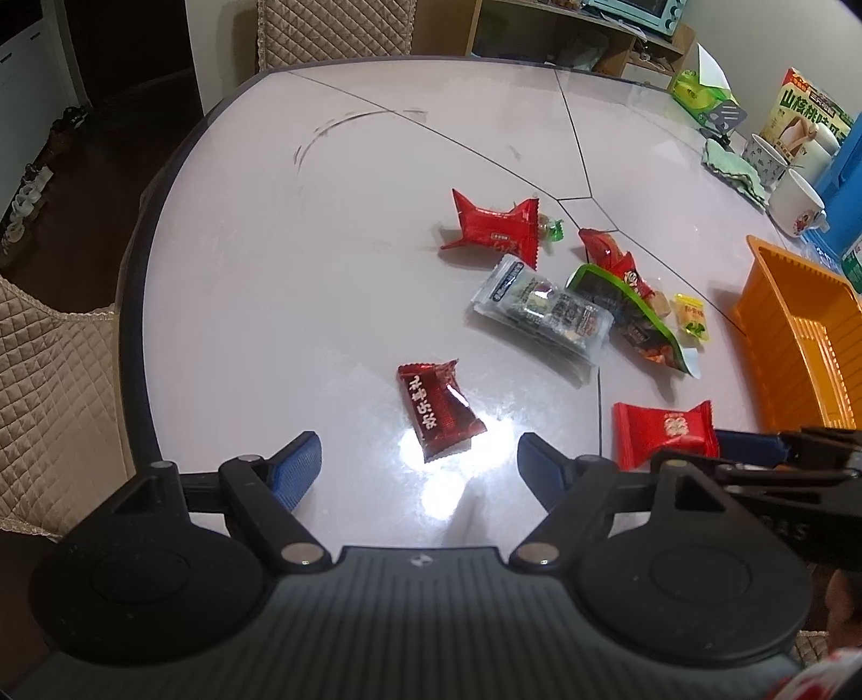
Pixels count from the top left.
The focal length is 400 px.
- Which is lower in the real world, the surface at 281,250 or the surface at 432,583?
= surface at 281,250
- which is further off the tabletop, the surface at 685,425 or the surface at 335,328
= surface at 685,425
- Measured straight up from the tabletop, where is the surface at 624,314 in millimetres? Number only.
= 24
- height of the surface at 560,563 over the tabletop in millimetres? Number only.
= 141
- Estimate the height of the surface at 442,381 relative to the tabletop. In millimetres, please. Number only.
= 16
